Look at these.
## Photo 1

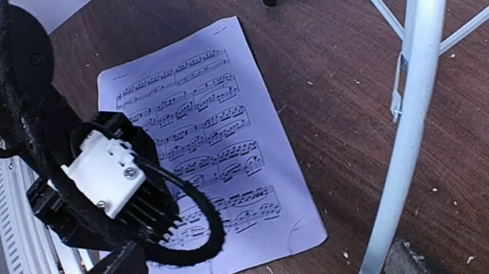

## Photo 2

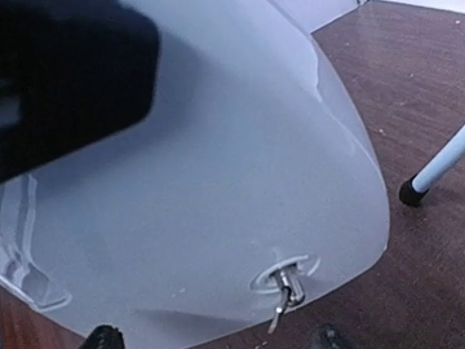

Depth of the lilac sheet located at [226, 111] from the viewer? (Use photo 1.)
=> About 32.6 cm from the camera.
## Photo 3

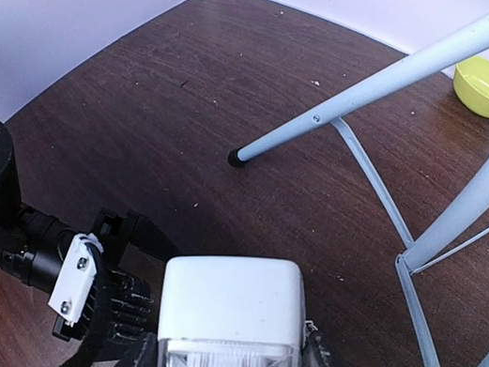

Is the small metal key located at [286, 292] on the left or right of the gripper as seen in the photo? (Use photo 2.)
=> The answer is right.
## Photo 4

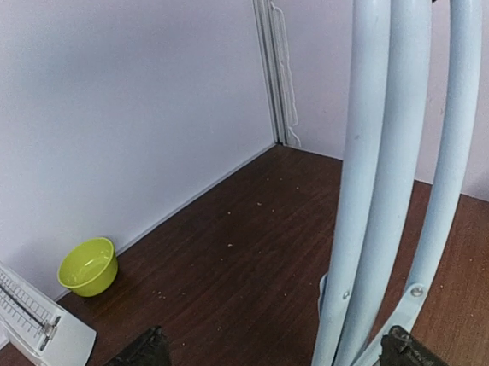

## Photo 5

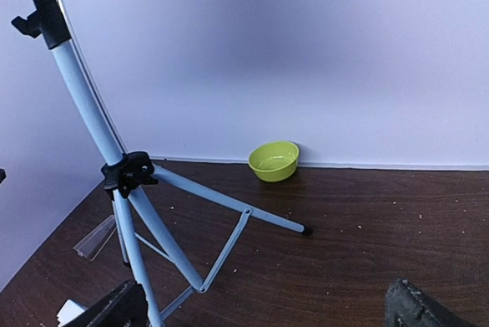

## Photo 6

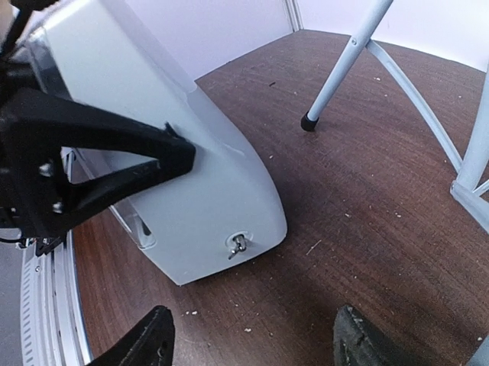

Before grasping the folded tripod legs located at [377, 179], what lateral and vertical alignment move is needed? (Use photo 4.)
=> Shift 4.0 cm right and 4.8 cm up.
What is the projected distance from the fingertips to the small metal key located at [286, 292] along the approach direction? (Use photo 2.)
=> 2.2 cm more.
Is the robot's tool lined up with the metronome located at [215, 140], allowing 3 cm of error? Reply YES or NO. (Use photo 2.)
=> NO.
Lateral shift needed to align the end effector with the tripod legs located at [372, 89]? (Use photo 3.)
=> Best guess: 7.5 cm right.
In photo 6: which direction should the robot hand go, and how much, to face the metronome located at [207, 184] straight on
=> I'd say 2.4 cm left and 2.9 cm up.
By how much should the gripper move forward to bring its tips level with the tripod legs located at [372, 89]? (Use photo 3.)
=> It's 9.6 cm.
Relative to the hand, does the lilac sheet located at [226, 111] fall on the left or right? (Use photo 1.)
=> Left, that's it.
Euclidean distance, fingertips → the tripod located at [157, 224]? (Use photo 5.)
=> About 25.3 cm straight-line.
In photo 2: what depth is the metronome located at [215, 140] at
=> It's about 7.1 cm away.
